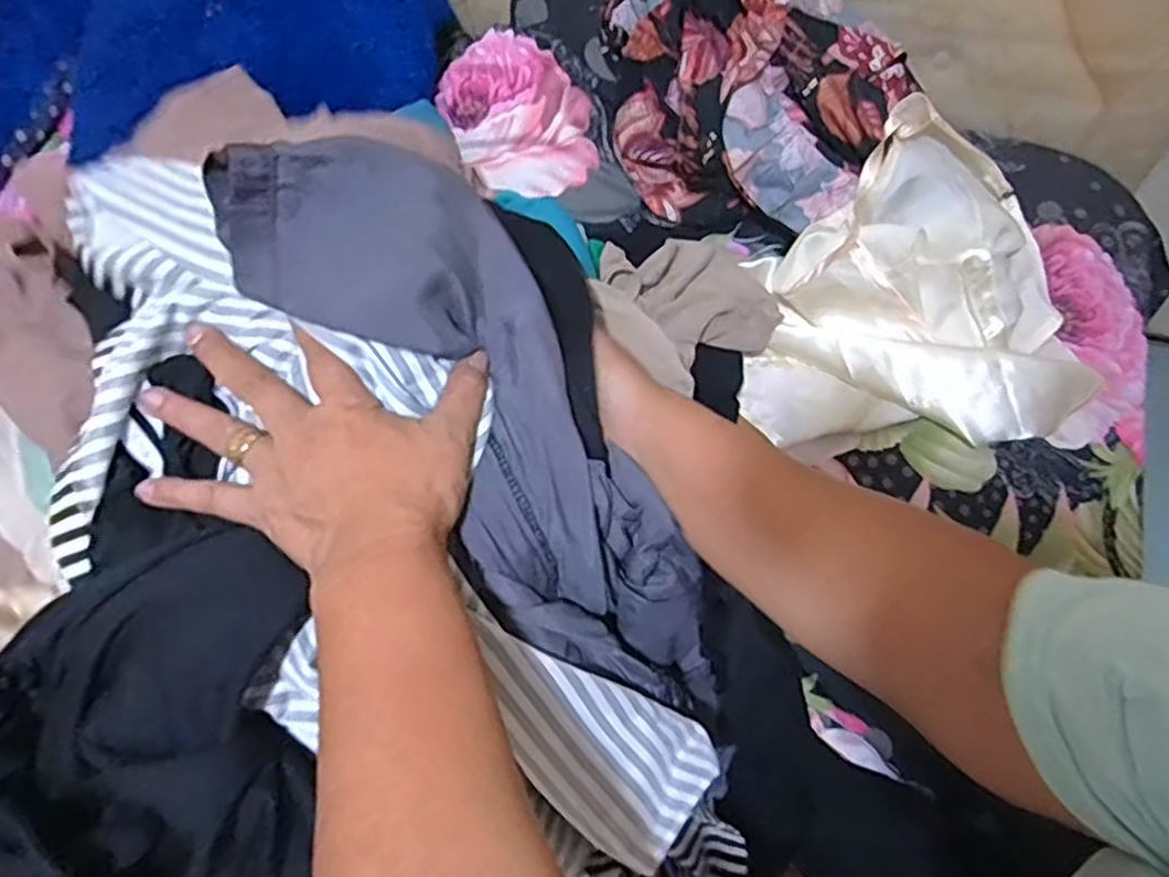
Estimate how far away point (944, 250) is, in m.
0.60
